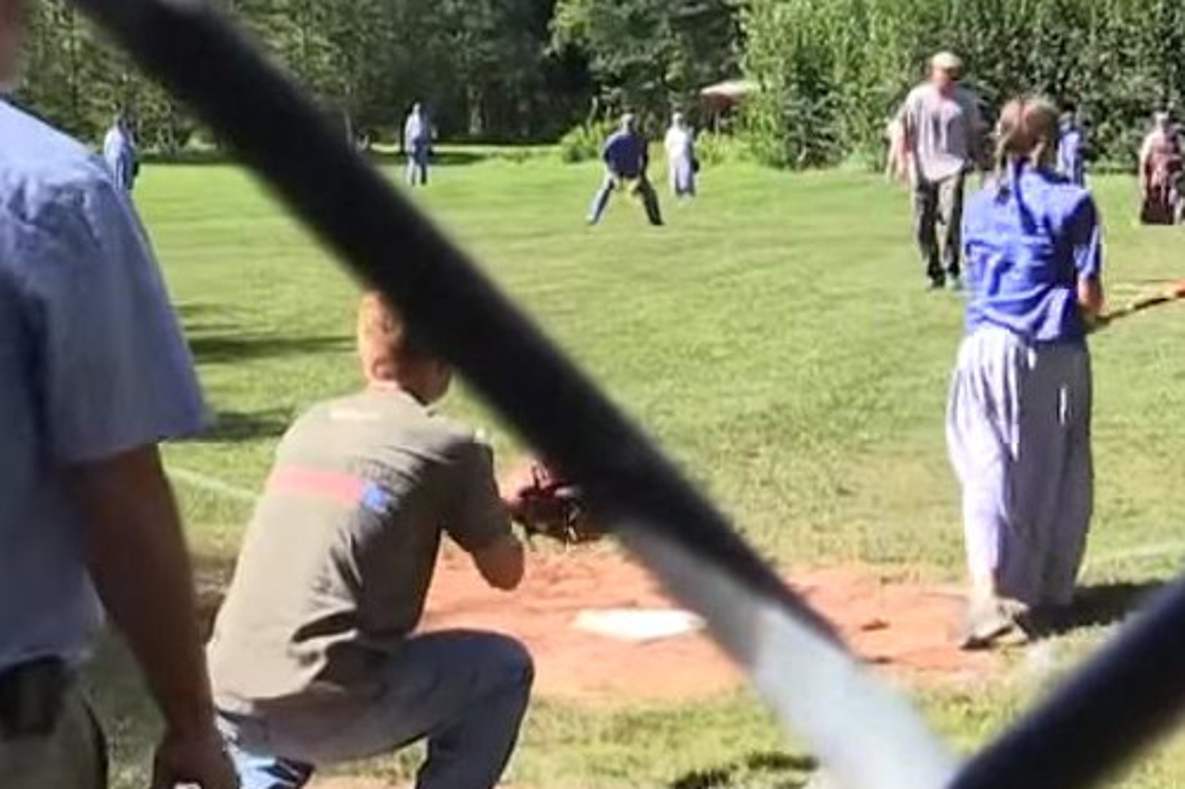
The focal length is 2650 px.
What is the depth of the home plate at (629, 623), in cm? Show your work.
Edge pixels: (571, 623), (702, 623)
Physical span: about 37.2 cm
Span in pixels = 702 - 571 = 131 px
Depth = focal length * physical span / span in pixels = 2650 * 37.2 / 131 = 752.5 cm
